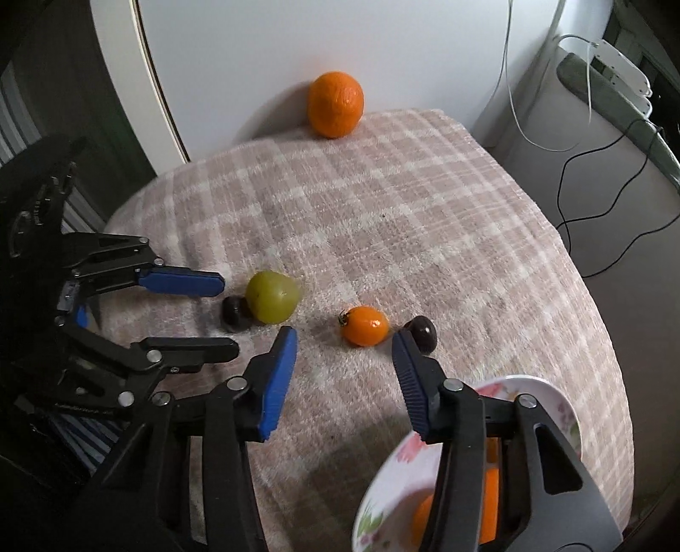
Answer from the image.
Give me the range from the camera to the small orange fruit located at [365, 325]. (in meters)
Depth: 0.152 m.
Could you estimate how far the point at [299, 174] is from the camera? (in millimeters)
Estimated at 228 mm.
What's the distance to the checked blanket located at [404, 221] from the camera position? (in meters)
It's 0.211 m away.
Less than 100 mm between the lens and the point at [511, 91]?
Nope.
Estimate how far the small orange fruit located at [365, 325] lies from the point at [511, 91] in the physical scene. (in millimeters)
Looks like 542 mm.
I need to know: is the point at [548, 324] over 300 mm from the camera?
Nope.
